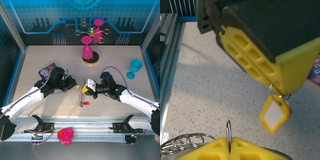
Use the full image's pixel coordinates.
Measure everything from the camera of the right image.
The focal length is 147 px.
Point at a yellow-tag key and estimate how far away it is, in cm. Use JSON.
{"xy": [275, 113], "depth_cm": 11.2}
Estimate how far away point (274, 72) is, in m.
0.088
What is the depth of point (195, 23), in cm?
55.0
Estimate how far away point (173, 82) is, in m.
0.360
